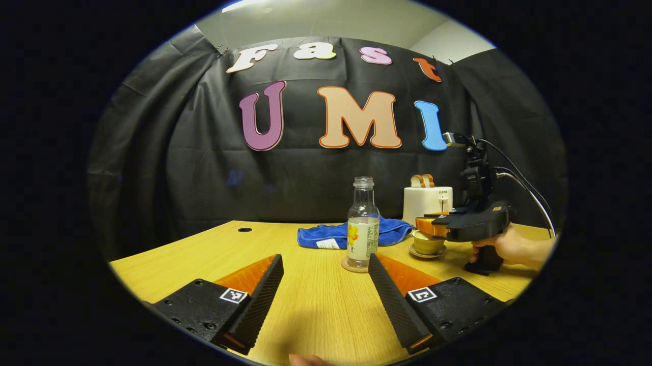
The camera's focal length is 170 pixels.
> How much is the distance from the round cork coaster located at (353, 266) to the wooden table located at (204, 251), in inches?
Approximately 14.1 inches.
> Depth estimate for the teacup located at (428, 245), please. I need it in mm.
Approximately 259 millimetres.
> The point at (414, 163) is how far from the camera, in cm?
Approximately 62.8 centimetres.
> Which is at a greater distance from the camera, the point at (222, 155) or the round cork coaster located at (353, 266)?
The point at (222, 155).
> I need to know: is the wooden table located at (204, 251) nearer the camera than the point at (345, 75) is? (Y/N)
Y.
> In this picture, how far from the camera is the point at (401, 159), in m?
Approximately 0.622 metres.
